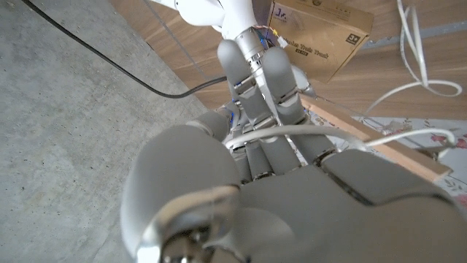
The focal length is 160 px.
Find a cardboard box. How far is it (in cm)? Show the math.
Pixel: (323, 28)
Edges: (268, 22), (356, 51)
Size in pixels = sqrt((356 - 268)**2 + (51 - 22)**2) = 93 px
True size ~ 20.3 cm
Depth = focal length * true size / size in pixels = 160 * 20.3 / 93 = 34.9 cm
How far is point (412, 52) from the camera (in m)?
0.371
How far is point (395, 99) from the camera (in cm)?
47.6
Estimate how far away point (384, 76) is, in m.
0.437
